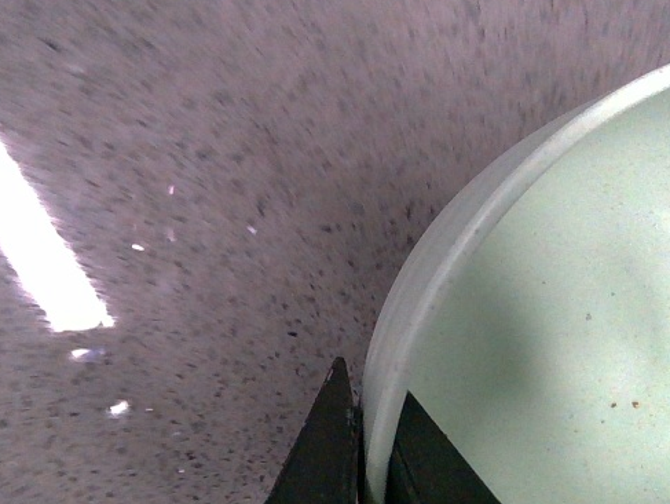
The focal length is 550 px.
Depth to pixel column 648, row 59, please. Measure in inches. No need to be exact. Close to 9 inches.
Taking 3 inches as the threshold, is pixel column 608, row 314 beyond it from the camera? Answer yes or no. Yes
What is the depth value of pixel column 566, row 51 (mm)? Somewhere near 208 millimetres.
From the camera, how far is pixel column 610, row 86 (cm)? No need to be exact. Pixel column 610, row 86 sits about 21 centimetres away.
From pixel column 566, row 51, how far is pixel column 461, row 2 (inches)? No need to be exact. It comes to 2 inches.
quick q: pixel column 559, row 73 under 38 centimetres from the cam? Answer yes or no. Yes
